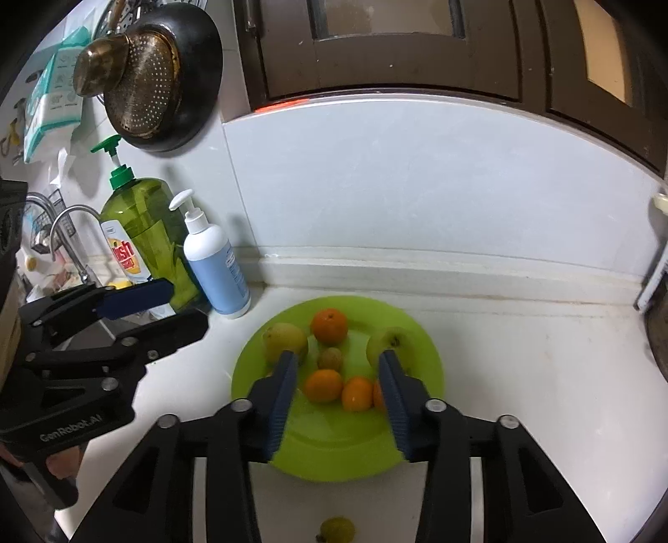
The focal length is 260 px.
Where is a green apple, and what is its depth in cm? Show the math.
Location: (393, 338)
Edges: (366, 348), (414, 349)
Span in the image = sqrt((414 - 366)**2 + (349 - 348)**2) = 48 px
Physical span ~ 4.6 cm
Distance = focal length * physical span / span in the image = 260 * 4.6 / 48 = 24.9 cm
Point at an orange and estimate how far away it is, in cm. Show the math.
Location: (328, 325)
Edges: (310, 327), (347, 327)
Span in the image = 347 - 310 = 37 px
Physical span ~ 4.1 cm
Distance = focal length * physical span / span in the image = 260 * 4.1 / 37 = 28.8 cm
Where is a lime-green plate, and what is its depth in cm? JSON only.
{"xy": [330, 444], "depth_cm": 20.4}
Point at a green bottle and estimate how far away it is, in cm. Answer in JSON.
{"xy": [145, 234], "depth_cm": 23.7}
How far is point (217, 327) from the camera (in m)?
0.339
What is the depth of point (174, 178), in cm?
30.3
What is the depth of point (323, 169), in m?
0.270
